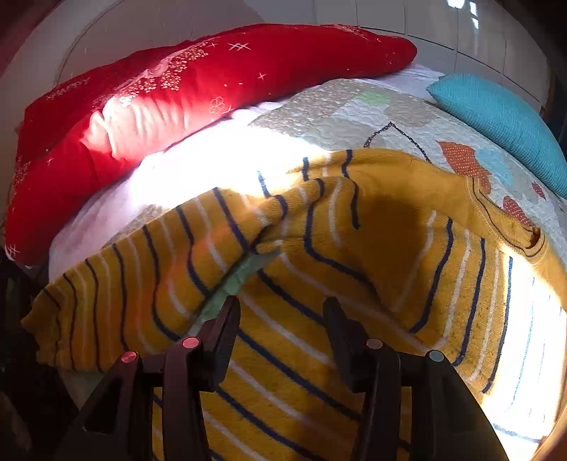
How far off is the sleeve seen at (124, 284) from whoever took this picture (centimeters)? 16.4 centimeters
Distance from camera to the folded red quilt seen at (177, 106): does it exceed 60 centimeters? No
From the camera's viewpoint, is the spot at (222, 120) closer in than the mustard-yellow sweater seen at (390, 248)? No
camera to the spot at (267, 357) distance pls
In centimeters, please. 12.8 centimeters
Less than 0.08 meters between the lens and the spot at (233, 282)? No
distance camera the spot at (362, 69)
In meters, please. 0.419 meters
